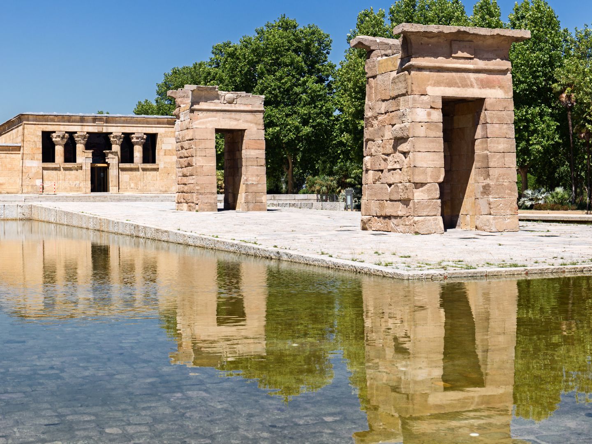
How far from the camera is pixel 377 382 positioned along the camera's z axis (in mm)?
5237

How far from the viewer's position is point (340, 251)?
13.3 metres

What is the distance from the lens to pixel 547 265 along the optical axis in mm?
11078

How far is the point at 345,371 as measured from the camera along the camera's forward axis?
5.53 m

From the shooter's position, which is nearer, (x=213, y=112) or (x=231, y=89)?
(x=213, y=112)

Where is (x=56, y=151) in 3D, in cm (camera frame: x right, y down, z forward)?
(-1491, -437, 5034)

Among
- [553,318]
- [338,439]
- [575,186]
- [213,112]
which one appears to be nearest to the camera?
[338,439]

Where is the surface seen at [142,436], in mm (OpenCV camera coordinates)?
(-787, 1099, 4146)

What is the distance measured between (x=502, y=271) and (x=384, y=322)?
369 centimetres

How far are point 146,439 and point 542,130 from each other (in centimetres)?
3880

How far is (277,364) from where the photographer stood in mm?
5752

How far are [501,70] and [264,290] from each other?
11408 millimetres

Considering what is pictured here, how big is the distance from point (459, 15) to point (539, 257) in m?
36.0

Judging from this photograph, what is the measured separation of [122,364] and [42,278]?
615 cm

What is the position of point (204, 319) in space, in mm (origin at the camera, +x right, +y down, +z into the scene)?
(-865, 928, 7700)

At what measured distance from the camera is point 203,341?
6613mm

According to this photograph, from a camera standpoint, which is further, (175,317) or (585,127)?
(585,127)

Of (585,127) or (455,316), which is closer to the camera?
(455,316)

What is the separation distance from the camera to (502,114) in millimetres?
19076

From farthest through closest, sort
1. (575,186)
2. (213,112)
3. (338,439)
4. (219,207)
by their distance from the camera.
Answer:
(575,186) → (219,207) → (213,112) → (338,439)

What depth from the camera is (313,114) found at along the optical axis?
160ft

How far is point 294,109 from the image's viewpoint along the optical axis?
48982 millimetres

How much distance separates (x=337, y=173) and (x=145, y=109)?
28.6 metres
